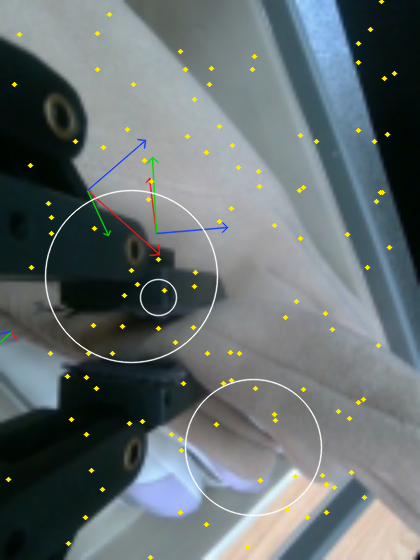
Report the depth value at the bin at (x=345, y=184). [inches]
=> 6.2 in.
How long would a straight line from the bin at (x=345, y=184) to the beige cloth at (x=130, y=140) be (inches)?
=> They're about 3.9 in apart.
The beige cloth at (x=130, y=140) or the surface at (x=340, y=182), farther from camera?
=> Farther: the surface at (x=340, y=182)
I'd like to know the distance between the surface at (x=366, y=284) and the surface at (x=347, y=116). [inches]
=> About 38.1 in apart.
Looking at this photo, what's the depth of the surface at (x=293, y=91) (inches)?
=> 6.1 in.
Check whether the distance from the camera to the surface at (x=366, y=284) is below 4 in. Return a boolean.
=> False
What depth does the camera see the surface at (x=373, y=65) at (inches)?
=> Around 36.0 in.
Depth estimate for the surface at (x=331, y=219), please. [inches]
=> 6.5 in from the camera.
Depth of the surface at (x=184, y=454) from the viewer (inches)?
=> The surface at (x=184, y=454) sits about 5.5 in away.
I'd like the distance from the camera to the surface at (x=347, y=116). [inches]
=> Depth: 39.0 in.
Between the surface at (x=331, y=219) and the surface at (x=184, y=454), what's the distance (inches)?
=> Straight line: 4.5 in.
